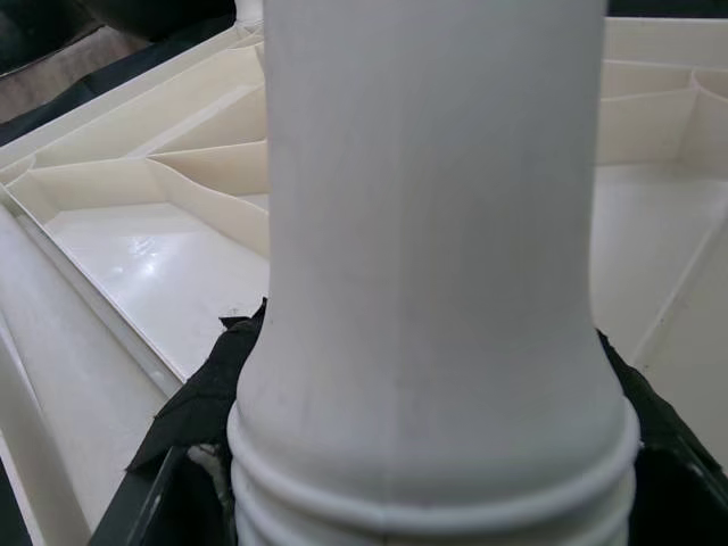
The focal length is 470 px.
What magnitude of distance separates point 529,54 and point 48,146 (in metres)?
0.374

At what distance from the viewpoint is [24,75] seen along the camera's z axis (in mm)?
809

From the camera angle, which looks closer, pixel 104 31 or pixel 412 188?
pixel 412 188

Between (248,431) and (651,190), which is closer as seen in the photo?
(248,431)

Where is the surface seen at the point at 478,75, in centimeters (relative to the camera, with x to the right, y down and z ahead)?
(1.3, -2.3, 5.4)

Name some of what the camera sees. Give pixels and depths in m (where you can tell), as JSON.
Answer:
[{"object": "leg", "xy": [432, 228], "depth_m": 0.056}, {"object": "ribs", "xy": [125, 251]}]

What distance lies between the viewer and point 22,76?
80.8 centimetres

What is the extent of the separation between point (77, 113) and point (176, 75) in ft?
0.263

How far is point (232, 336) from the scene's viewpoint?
3.14 inches

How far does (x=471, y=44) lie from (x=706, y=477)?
60mm

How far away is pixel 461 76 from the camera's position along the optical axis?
54 millimetres

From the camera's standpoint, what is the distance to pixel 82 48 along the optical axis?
83.4 cm

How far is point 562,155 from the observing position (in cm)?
5.9

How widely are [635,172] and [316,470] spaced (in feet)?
0.715

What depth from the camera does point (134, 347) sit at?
0.546 ft

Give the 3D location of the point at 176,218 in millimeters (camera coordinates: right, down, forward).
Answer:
(-101, -30, 250)

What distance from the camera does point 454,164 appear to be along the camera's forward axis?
5.5cm

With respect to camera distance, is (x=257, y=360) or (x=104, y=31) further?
(x=104, y=31)
